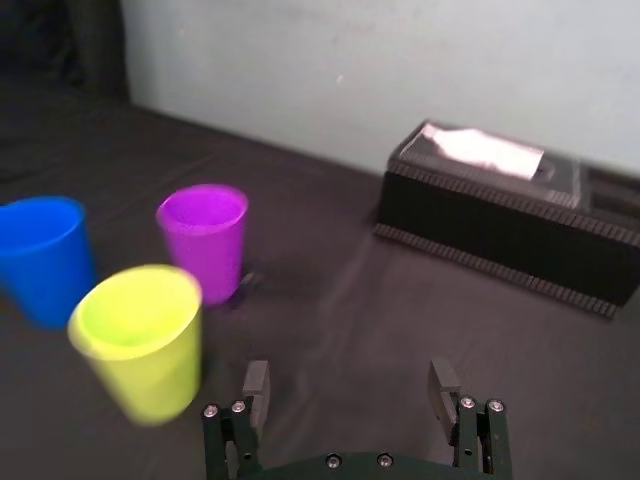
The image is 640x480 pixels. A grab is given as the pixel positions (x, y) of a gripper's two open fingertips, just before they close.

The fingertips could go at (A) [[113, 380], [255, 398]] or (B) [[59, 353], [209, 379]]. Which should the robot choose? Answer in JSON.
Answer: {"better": "B", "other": "finger_hits_object"}

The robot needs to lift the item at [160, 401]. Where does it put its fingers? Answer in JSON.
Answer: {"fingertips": [[68, 367], [218, 317]]}

